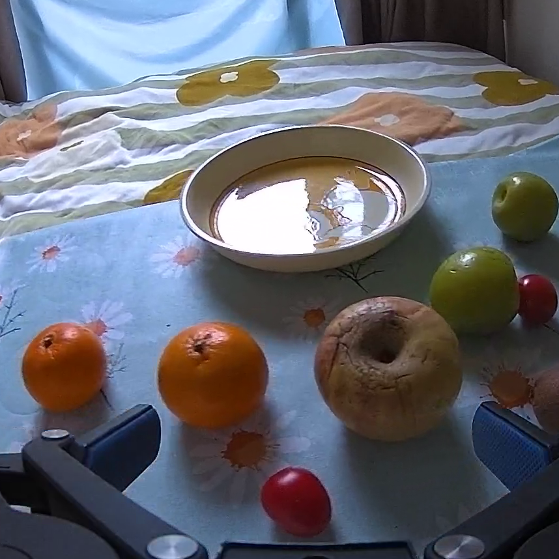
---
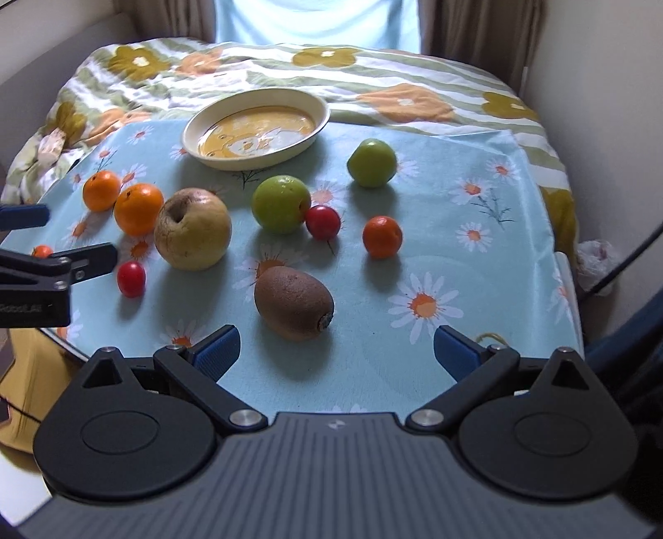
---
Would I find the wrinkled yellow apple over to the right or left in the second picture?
Left
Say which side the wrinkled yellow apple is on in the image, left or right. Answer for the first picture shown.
Right
